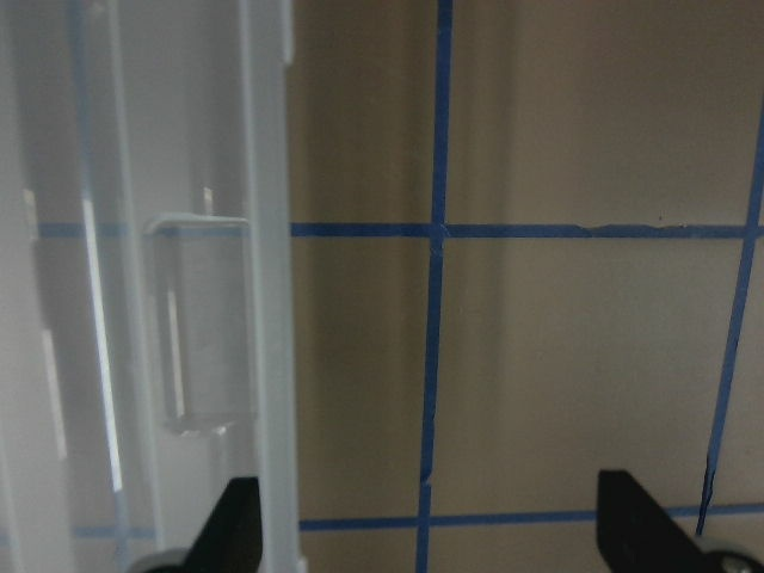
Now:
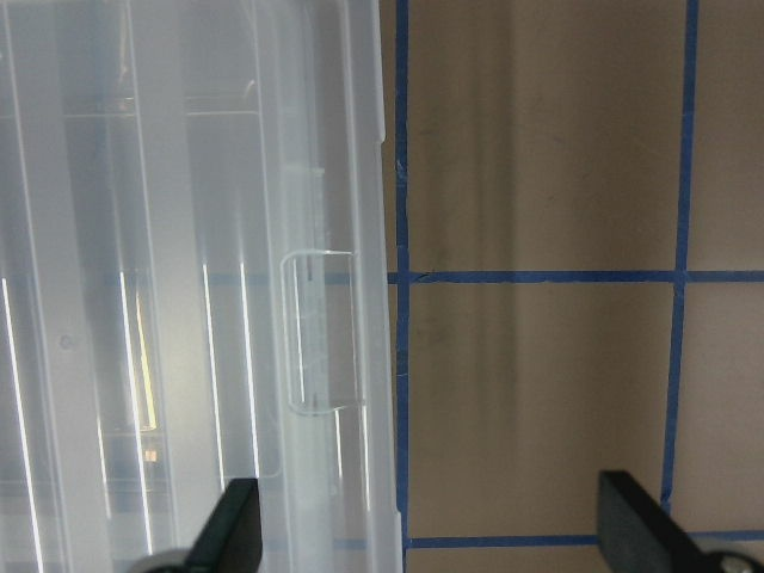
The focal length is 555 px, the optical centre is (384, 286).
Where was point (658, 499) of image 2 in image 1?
[418, 479]
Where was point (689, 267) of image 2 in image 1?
[447, 220]
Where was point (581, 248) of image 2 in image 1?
[318, 196]
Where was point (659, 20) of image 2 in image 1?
out of view
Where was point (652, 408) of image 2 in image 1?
[408, 381]
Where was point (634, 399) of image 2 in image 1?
[387, 371]
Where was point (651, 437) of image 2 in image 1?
[408, 413]
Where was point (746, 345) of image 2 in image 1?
[516, 312]
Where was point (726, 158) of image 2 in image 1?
[491, 88]
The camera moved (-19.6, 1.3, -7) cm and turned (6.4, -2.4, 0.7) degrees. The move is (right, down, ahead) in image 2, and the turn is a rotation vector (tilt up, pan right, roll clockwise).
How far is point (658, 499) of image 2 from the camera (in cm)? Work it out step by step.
Match in image 1: (418, 479)
Lens distortion: small
Corrected for the turn = (418, 479) rotated by (-6.4, 2.4, -0.7) degrees = (446, 552)
Parallax in x = 446 - 658 = -212 px
Pixels from centre = 446 - 384 = 62 px
Depth = (focal length * move right - pixels from centre * move ahead) / parallax = (555 * (-19.6) - 62 * (-7)) / (-212) = (-10878 - (-434)) / (-212) = -10444 / (-212) = 49.3 cm
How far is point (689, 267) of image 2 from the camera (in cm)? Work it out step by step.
Match in image 1: (447, 220)
Lens distortion: small
Corrected for the turn = (447, 220) rotated by (-6.4, 2.4, -0.7) degrees = (470, 281)
Parallax in x = 470 - 689 = -219 px
Pixels from centre = 470 - 384 = 86 px
Depth = (focal length * move right - pixels from centre * move ahead) / parallax = (555 * (-19.6) - 86 * (-7)) / (-219) = (-10878 - (-602)) / (-219) = -10276 / (-219) = 46.9 cm
